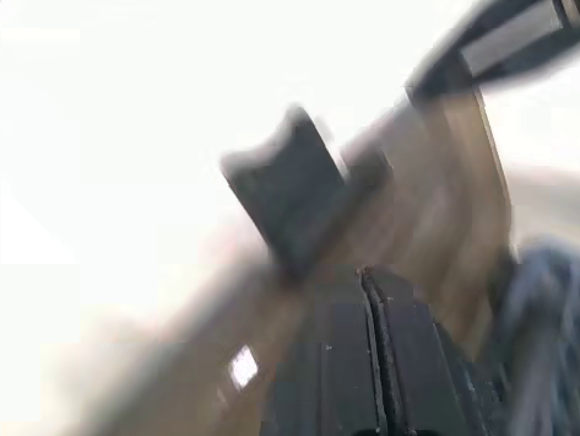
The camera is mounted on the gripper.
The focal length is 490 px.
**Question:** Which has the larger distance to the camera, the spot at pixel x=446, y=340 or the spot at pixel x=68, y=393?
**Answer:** The spot at pixel x=68, y=393

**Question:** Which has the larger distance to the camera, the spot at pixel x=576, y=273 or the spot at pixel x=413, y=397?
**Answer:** The spot at pixel x=576, y=273

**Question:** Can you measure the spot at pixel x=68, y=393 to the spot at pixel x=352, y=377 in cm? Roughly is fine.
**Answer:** 14 centimeters

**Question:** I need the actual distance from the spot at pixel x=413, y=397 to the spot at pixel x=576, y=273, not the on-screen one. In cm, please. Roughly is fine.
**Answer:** 17 centimeters

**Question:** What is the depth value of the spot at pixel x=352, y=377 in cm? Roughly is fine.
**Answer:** 6 centimeters

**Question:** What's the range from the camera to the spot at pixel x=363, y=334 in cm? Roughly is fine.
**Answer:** 7 centimeters

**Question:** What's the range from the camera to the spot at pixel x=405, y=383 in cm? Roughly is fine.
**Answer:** 6 centimeters

